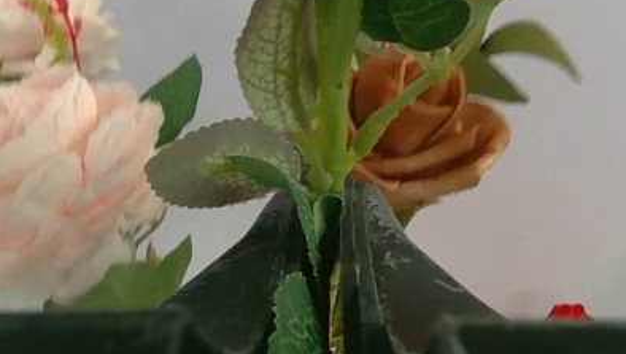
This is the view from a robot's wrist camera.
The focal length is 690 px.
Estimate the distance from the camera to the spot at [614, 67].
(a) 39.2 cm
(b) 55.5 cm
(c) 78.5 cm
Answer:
b
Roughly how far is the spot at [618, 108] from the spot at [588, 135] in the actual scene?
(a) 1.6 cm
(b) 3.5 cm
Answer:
b
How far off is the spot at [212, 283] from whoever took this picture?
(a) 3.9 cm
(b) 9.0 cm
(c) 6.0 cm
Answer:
b
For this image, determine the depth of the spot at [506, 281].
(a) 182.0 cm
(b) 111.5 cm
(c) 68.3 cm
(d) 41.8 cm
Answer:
c
